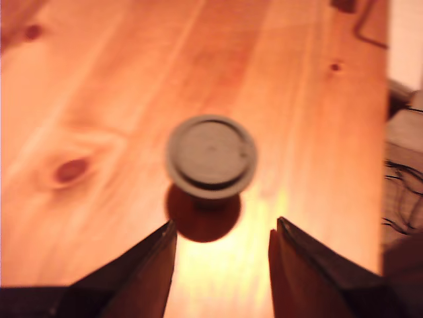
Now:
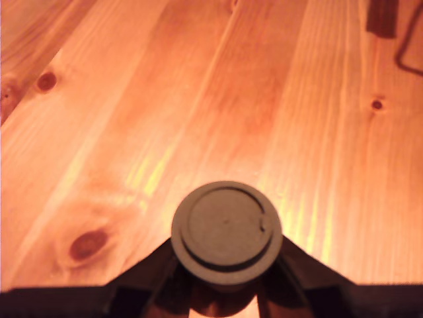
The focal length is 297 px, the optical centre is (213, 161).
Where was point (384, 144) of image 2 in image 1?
[338, 98]
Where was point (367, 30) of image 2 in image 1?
[330, 4]
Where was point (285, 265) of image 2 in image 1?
on the gripper
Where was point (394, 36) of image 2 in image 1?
[354, 12]
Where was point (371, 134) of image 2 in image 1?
[328, 91]
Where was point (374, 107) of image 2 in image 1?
[333, 69]
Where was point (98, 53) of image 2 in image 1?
[83, 9]
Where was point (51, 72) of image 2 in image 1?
[37, 24]
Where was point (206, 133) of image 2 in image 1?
[182, 83]
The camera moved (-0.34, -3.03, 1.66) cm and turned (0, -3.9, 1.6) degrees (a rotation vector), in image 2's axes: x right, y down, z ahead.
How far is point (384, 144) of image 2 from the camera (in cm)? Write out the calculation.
Same point in image 1: (338, 98)
Lens distortion: small
Corrected for the turn = (338, 98) rotated by (0, 3.9, -1.6) degrees = (361, 92)
Parallax in y = 92 - 144 = -52 px
Pixels from centre = 92 - 161 = -69 px
Depth = (focal length · move down - pixels from centre · move ahead) / parallax = (297 · (-3.03) - (-69) · 1.66) / (-52) = (-899.91 - (-114.54)) / (-52) = -785.37 / (-52) = 15.1 cm
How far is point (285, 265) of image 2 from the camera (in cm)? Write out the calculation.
Same point in image 1: it moves with the camera, so can't triangulate
Depth ≈ 8.6 cm
